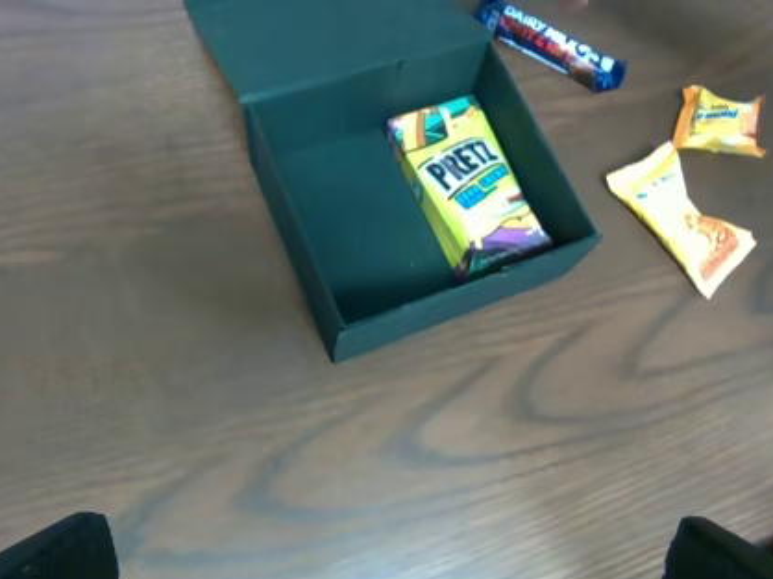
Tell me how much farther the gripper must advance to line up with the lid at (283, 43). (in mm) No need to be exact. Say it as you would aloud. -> four hundred thirty-three millimetres
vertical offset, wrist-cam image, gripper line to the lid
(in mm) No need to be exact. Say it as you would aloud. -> up: seventy millimetres
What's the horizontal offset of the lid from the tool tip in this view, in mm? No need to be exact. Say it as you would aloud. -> left: seventy-eight millimetres
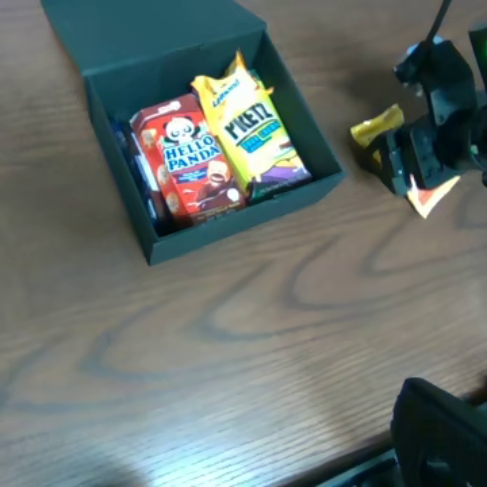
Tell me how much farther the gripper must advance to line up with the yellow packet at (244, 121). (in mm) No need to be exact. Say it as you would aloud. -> four hundred eight millimetres
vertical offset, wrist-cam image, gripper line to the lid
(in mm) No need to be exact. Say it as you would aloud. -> up: seventy millimetres
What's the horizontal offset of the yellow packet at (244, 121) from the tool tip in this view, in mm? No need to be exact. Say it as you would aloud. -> right: fifty-nine millimetres
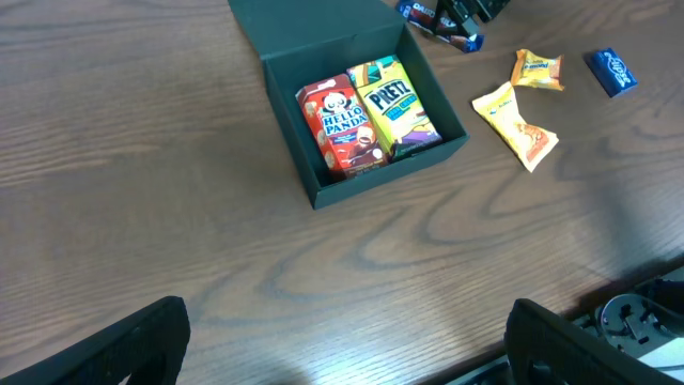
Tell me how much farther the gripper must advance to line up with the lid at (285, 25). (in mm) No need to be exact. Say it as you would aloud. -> four hundred thirty-four millimetres
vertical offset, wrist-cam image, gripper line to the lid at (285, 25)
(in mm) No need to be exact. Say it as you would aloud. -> up: seventy millimetres
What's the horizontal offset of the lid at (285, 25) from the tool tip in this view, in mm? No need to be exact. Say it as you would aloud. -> left: seventy-eight millimetres
